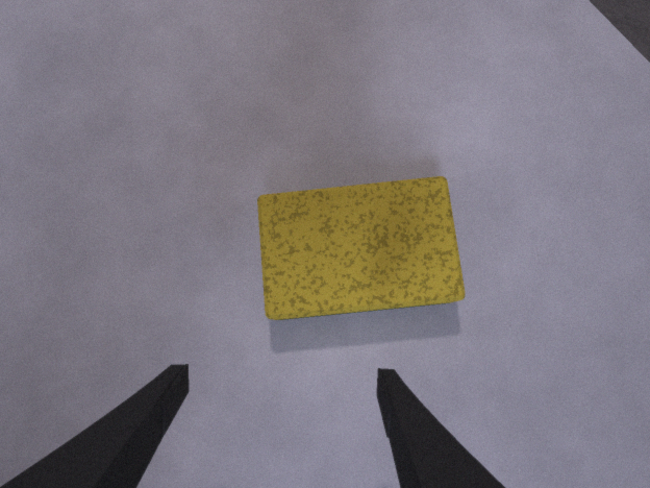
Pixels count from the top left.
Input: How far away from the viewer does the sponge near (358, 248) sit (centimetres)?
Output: Looks like 20.4 cm.
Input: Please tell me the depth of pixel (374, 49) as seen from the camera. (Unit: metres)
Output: 0.251 m.
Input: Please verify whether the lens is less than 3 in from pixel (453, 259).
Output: No.
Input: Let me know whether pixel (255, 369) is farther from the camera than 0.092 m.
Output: Yes.
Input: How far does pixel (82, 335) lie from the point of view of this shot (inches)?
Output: 8.9 in from the camera.
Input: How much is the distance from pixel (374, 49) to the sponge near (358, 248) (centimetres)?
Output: About 12.4 cm apart.
